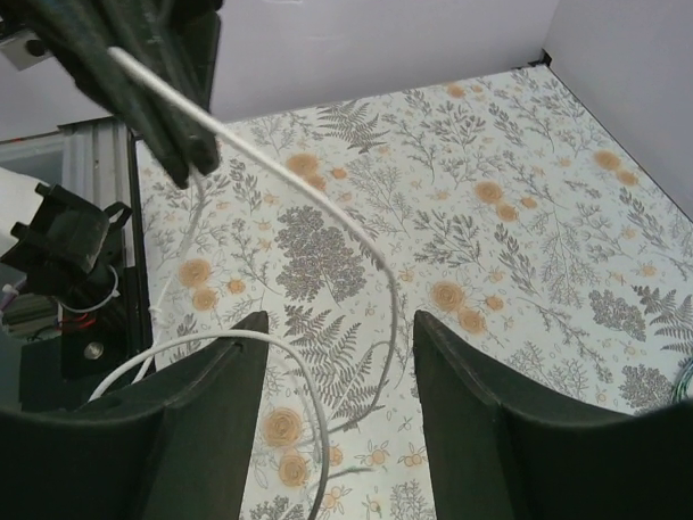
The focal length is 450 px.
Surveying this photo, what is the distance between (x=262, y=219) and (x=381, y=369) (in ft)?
0.823

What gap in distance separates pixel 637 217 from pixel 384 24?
1.529ft

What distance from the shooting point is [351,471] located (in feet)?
1.383

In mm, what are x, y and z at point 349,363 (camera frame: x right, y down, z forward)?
(4, 111, 481)

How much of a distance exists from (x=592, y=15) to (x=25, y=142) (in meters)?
0.899

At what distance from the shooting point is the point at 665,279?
551 millimetres

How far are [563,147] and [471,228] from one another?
230mm

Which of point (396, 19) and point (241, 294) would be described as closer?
point (241, 294)

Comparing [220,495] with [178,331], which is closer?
[220,495]

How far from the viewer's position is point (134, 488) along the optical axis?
58mm

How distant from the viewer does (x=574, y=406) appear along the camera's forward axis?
73mm

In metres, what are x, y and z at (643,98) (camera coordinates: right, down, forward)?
(0.438, -0.238, 0.655)

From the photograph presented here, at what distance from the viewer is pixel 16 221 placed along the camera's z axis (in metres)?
0.382

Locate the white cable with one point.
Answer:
(366, 241)

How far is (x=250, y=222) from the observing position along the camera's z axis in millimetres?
585

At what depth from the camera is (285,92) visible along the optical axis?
734 mm

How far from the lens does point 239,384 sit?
0.106m

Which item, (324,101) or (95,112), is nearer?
(95,112)
